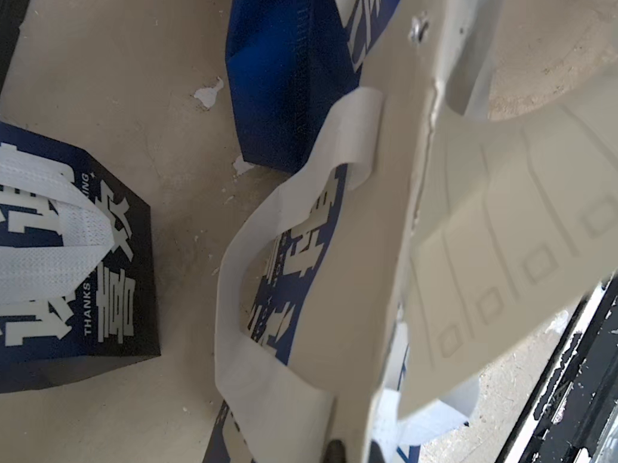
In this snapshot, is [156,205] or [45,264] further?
[156,205]

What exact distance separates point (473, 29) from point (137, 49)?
383 mm

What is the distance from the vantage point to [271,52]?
0.22 m

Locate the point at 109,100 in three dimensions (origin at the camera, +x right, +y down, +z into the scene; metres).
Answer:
(-0.179, -0.111, 0.391)

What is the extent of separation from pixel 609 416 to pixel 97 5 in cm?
58.2

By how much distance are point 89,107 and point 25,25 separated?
10.3cm

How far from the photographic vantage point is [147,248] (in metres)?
0.34

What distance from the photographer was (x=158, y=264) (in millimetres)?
353

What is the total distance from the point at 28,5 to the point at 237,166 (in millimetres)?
253

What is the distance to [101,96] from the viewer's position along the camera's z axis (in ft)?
1.28

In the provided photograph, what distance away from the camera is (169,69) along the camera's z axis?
0.40m

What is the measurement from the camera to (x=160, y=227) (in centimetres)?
36.1

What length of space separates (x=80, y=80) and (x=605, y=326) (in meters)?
0.52

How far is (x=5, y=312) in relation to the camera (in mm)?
207

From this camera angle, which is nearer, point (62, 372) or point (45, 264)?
point (45, 264)

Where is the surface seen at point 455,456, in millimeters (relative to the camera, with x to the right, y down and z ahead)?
(119, 170, 310)

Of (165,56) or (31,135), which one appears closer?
(31,135)

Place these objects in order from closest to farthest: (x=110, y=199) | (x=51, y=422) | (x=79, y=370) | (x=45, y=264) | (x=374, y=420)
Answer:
1. (x=374, y=420)
2. (x=45, y=264)
3. (x=79, y=370)
4. (x=110, y=199)
5. (x=51, y=422)

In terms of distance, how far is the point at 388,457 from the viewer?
0.263ft

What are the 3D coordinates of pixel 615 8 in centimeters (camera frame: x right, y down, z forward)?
(32.6, -22.2, 39.7)

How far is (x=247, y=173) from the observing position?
1.209 feet

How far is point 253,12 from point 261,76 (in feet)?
0.12

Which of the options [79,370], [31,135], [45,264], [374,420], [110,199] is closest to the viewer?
[374,420]
